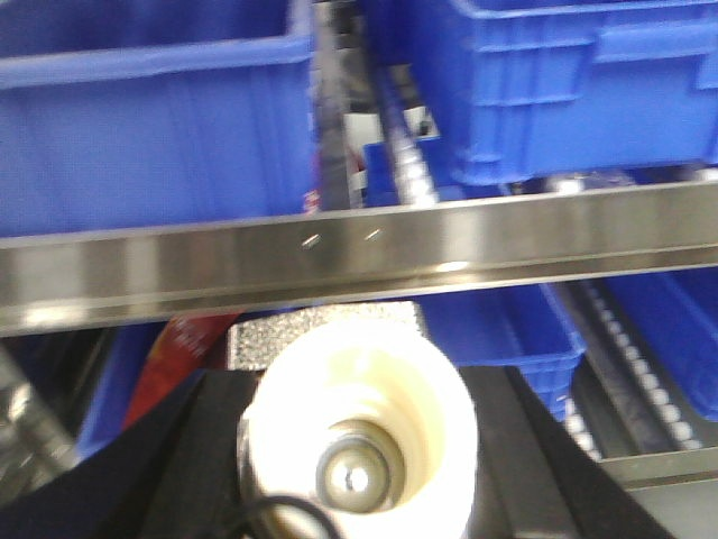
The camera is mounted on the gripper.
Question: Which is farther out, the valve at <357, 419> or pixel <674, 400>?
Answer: Pixel <674, 400> is the more distant one.

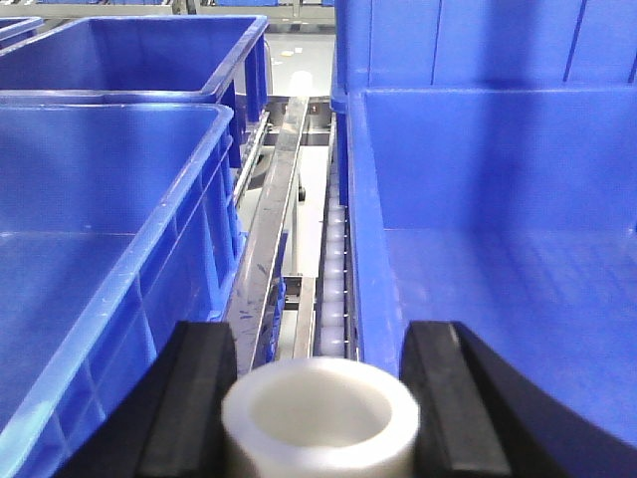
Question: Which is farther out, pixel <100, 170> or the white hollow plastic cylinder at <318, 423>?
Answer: Pixel <100, 170> is the more distant one.

